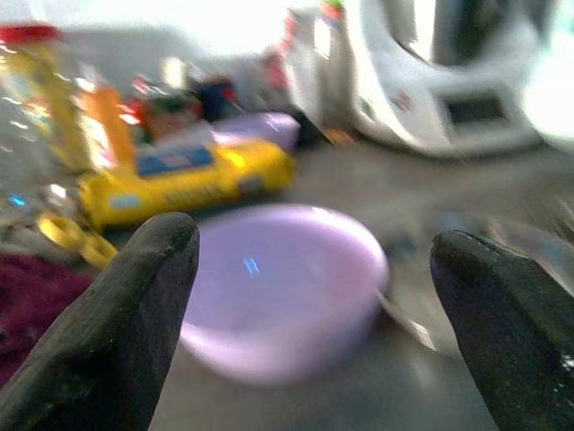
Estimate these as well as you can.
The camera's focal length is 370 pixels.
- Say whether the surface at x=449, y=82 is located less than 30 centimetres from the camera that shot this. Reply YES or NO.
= NO
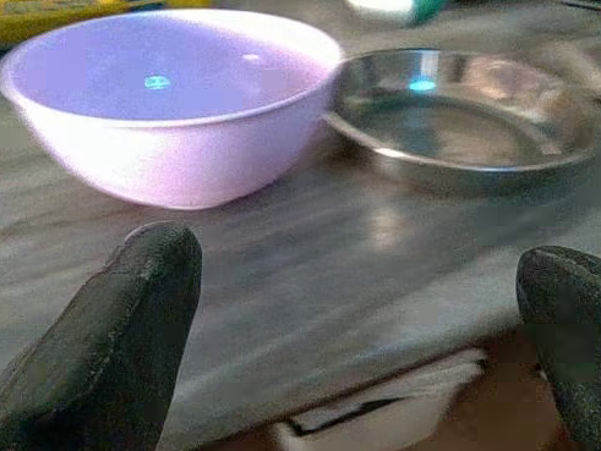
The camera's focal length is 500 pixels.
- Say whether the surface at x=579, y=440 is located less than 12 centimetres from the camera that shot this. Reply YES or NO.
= YES
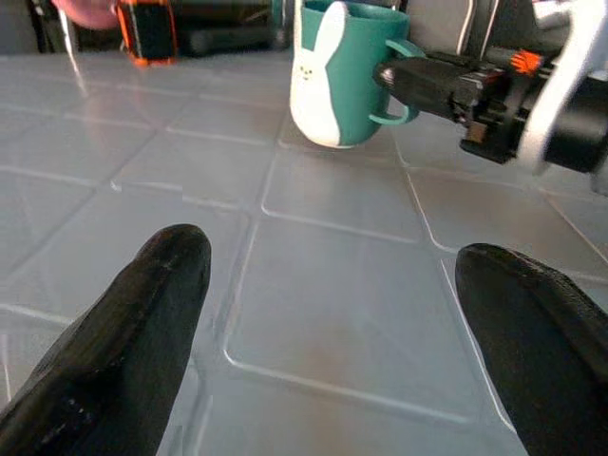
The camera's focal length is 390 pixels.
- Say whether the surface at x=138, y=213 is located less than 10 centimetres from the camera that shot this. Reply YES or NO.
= NO
